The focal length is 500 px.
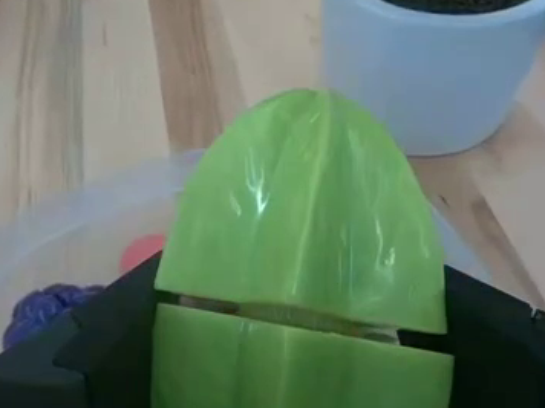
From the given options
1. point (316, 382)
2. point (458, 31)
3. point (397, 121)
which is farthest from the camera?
point (397, 121)

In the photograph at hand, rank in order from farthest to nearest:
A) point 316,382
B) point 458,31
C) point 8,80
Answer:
point 8,80
point 458,31
point 316,382

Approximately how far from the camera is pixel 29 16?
0.309 meters

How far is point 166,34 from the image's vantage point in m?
0.292

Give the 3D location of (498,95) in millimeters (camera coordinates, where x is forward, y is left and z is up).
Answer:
(210, -93, 45)

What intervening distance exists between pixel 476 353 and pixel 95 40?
28.2cm

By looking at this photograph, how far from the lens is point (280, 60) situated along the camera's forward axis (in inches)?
10.83

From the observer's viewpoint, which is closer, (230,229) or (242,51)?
(230,229)

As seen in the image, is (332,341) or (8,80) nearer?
(332,341)

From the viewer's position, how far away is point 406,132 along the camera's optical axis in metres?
0.222

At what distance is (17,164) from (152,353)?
0.196 m

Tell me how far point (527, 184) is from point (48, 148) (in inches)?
8.96

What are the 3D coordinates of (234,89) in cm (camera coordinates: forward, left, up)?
(26.4, 2.0, 6.2)

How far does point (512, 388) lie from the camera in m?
0.071

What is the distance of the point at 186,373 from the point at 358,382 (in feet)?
0.085

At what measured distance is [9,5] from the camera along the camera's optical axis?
0.317 meters

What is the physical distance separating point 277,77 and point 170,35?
0.075m

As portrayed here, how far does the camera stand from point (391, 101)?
0.210 metres

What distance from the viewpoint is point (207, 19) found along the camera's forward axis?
0.976 ft

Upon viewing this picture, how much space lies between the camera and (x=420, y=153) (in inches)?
9.13

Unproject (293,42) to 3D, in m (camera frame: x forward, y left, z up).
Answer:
(0.283, -0.011, 0.093)

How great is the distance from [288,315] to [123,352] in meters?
0.025

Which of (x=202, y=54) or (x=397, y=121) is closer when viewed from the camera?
(x=397, y=121)
